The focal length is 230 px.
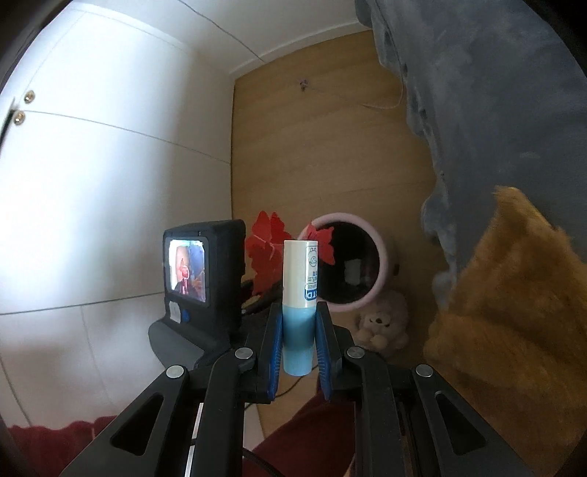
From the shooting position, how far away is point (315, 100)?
0.621m

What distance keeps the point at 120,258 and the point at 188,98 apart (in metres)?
0.558

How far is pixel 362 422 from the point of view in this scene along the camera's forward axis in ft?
0.157

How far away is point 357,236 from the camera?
0.500 metres

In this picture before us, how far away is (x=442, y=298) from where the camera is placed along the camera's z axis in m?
0.332

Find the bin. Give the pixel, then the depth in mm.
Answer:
(382,257), 348 mm

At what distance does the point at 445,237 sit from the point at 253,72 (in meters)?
0.978

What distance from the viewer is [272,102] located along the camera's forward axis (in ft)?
2.292

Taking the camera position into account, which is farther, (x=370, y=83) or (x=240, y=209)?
(x=240, y=209)

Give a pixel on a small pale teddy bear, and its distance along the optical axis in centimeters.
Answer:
(382,323), 48.7 centimeters

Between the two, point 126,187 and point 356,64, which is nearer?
point 126,187

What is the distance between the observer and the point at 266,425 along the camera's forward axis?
0.769 m

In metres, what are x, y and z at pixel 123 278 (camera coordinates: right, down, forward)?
(-0.405, 0.059, 0.415)

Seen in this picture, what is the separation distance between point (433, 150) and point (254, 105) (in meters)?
0.720

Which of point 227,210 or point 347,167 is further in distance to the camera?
point 227,210

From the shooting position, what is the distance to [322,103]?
61.1cm

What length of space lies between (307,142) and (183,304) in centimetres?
63.0

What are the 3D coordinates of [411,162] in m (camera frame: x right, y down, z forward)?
(0.302, -0.236, 0.504)

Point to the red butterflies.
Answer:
(266, 253)

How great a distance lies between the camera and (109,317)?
366 millimetres
